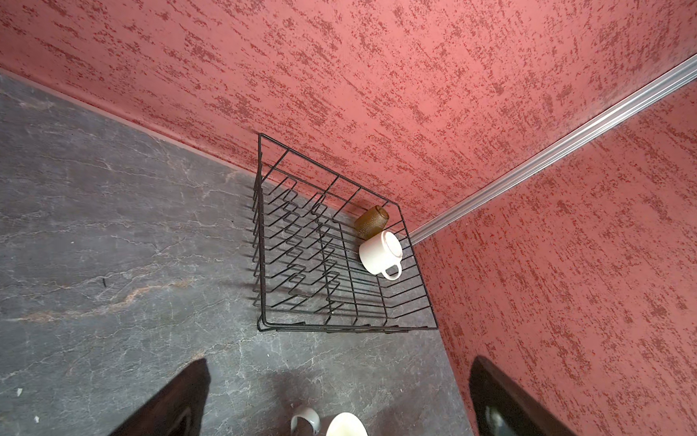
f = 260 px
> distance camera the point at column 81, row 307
11.5 inches.
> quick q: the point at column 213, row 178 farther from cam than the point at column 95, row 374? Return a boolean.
True
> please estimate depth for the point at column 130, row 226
14.5 inches.
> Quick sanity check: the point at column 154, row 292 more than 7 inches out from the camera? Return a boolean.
True
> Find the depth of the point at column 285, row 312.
18.9 inches.
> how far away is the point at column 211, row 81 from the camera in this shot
17.3 inches.
